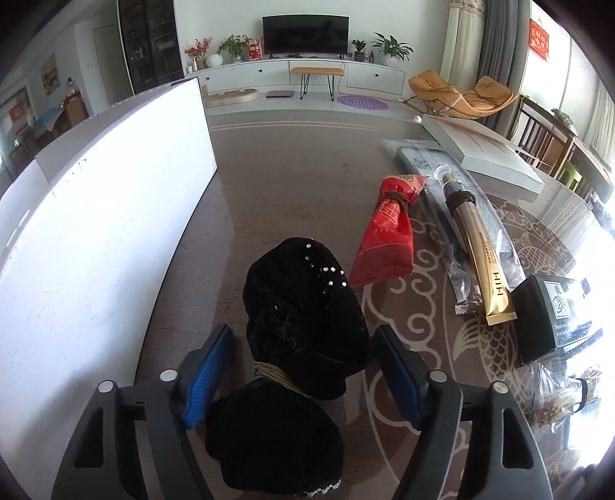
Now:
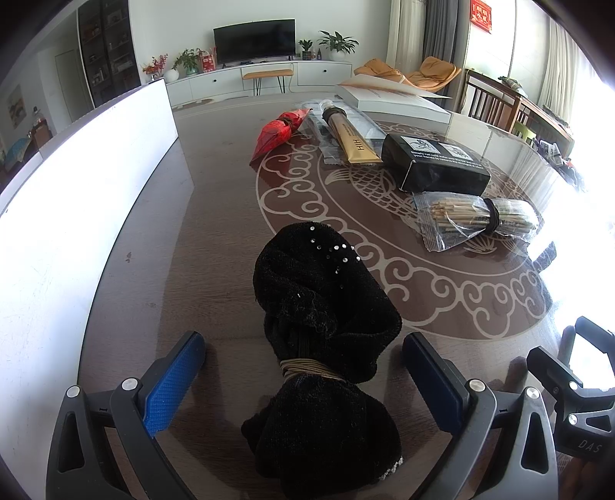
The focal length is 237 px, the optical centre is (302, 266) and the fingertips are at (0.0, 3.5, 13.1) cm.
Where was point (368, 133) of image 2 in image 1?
[497, 241]
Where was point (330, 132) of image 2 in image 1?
[457, 234]
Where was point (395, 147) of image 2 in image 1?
[535, 303]
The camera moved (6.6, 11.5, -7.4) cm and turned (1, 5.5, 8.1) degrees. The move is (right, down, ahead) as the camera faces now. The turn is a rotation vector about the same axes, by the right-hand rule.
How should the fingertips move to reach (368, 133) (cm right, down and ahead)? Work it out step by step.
Match in image 1: (497, 241)
Lens distortion: too large to triangulate
Depth by eye ≈ 24.3 cm
Right of the camera ≈ 8.0 cm
Down from the camera ≈ -15.9 cm
From the fingertips = (right, down, depth) - fingertips = (8.0, -15.9, 24.3) - (0.0, 3.5, 13.1) = (8.0, -19.4, 11.2) cm
Between the fingers? no
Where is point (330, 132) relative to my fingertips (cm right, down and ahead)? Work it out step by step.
Match in image 1: (457, 234)
Lens distortion: too large to triangulate
Depth by eye ≈ 23.7 cm
Right of the camera ≈ 3.3 cm
Down from the camera ≈ -15.3 cm
From the fingertips = (right, down, depth) - fingertips = (3.3, -15.3, 23.7) - (0.0, 3.5, 13.1) = (3.3, -18.8, 10.6) cm
Between the fingers? no
